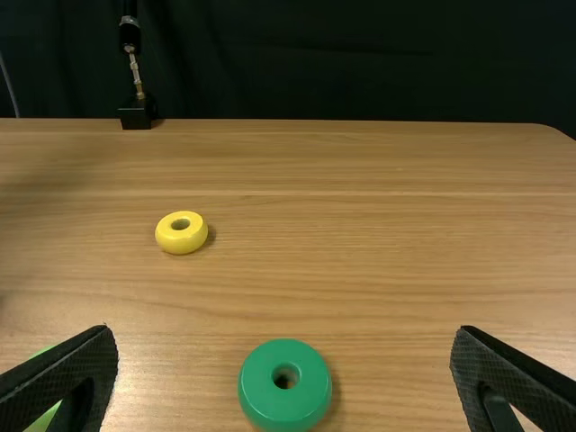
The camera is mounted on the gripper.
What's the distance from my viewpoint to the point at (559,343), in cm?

approx. 25.6 centimeters

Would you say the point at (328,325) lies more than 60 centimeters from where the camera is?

no

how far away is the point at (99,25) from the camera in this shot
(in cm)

approx. 62.3 centimeters

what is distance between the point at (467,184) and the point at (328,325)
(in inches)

approx. 11.2 inches

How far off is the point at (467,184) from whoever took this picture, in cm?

approx. 43.5 centimeters

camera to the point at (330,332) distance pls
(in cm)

approx. 26.3 centimeters

